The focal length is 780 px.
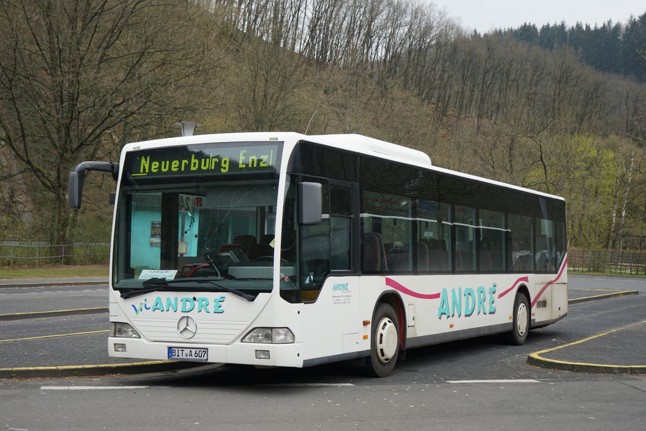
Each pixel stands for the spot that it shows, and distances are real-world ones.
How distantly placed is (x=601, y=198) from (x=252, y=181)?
6255 centimetres

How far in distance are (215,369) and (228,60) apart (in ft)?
132

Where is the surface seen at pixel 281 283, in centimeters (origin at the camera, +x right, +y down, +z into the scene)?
(-46, 75, 867)

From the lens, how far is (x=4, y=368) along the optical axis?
970 cm

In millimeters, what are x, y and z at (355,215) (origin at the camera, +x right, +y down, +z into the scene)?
(410, 0, 10031)

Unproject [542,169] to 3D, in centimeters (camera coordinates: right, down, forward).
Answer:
(1741, -363, 6222)

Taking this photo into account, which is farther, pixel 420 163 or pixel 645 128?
pixel 645 128

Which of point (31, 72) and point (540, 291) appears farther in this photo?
point (31, 72)

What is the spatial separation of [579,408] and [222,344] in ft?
13.0

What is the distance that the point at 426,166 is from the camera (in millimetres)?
12195

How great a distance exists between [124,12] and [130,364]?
97.7ft

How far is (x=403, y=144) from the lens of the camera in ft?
181

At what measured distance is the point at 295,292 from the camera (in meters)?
8.78

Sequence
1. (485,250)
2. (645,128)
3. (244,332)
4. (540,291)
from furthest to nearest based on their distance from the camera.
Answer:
1. (645,128)
2. (540,291)
3. (485,250)
4. (244,332)

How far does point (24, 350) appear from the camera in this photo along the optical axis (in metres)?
11.7

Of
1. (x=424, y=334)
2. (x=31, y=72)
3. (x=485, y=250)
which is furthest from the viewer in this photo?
(x=31, y=72)

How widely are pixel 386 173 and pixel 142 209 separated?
3.45 m

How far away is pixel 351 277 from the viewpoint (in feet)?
32.1

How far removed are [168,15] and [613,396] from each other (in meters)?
32.5

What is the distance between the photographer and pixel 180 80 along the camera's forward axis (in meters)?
36.3

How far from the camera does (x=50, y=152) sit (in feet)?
127

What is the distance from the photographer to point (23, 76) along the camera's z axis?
114 ft

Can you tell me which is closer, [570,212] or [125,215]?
[125,215]
